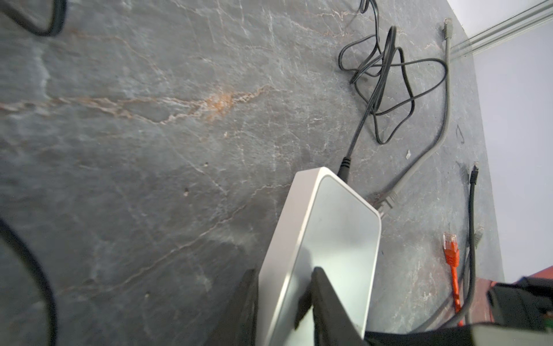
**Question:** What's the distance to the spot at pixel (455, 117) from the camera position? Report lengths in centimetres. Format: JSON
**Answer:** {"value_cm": 36.2}

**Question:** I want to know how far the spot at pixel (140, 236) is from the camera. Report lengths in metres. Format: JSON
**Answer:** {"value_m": 0.079}

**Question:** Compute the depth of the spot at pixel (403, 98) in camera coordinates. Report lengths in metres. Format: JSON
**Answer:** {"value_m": 0.237}

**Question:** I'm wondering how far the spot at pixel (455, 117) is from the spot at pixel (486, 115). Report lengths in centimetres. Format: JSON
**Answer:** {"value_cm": 30.0}

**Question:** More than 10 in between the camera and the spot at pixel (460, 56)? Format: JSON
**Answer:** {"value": true}

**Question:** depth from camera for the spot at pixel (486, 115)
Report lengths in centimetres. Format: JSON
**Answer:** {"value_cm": 53.5}

